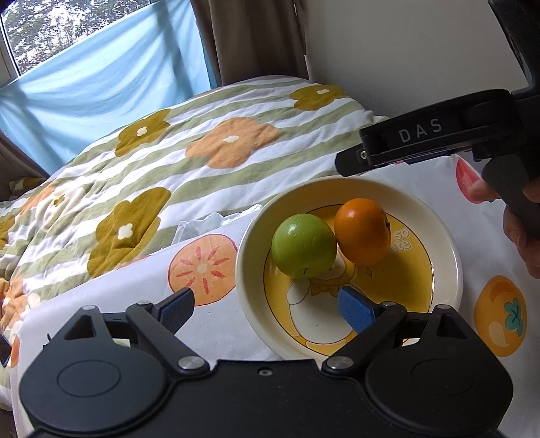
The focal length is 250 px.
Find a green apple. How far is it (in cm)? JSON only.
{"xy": [304, 244], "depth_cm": 19.8}
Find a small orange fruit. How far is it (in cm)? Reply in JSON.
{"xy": [360, 222], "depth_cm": 19.1}
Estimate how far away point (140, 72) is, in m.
1.04
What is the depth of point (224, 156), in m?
0.68
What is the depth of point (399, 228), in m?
0.24
